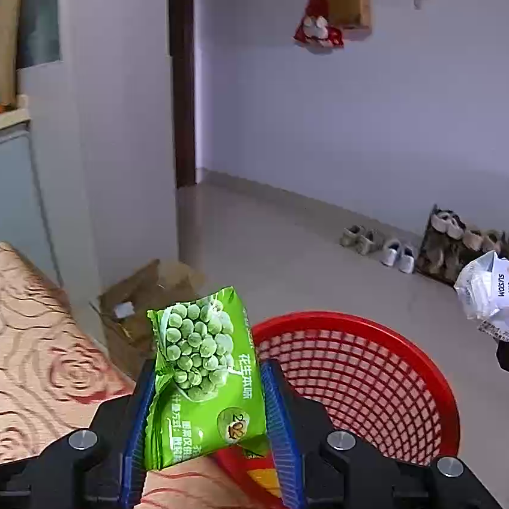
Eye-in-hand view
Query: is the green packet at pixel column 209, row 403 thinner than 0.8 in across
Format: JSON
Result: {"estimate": false}
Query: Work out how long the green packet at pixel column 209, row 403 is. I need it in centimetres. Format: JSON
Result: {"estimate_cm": 4.7}
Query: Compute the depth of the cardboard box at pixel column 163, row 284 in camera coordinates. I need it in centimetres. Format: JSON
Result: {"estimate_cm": 110.6}
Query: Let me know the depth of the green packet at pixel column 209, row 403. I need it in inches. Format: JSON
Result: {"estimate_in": 4.0}
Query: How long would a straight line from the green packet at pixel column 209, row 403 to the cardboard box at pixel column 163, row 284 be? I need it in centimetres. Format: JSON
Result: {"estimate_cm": 101.3}
